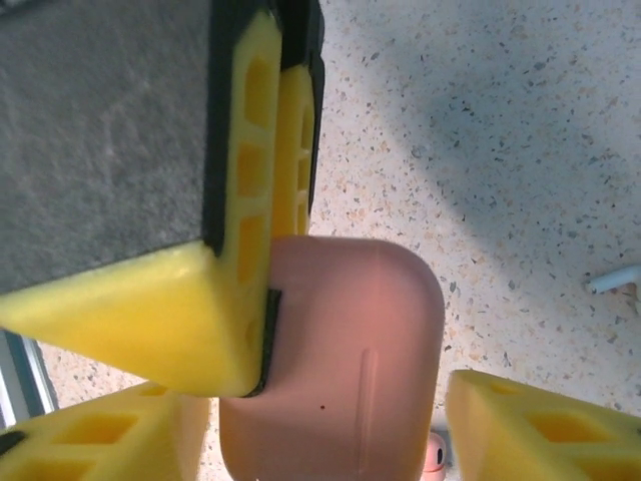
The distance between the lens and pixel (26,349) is 0.276 m.
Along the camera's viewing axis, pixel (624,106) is 0.179 m out.
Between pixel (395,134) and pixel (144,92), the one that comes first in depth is pixel (144,92).
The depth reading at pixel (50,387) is 0.264 m.
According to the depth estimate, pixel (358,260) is 0.068 m from the camera.
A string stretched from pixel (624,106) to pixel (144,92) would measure 0.215 m.
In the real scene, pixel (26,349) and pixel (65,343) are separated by 0.293 m, point to point.
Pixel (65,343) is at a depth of 0.051 m.
